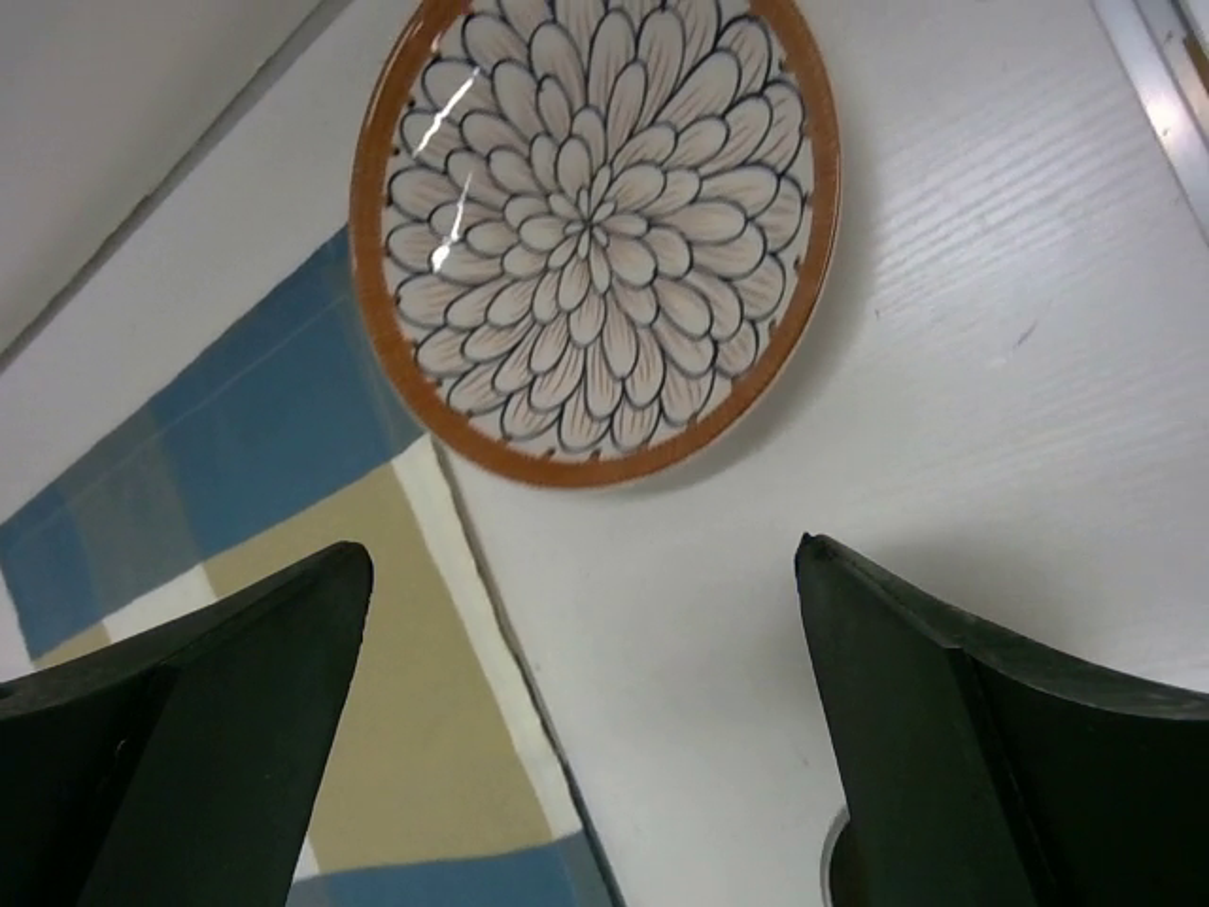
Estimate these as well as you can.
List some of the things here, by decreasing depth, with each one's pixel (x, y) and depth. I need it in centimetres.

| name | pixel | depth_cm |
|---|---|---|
| checkered cloth | [286, 439] | 39.8 |
| floral patterned plate | [588, 235] | 29.7 |

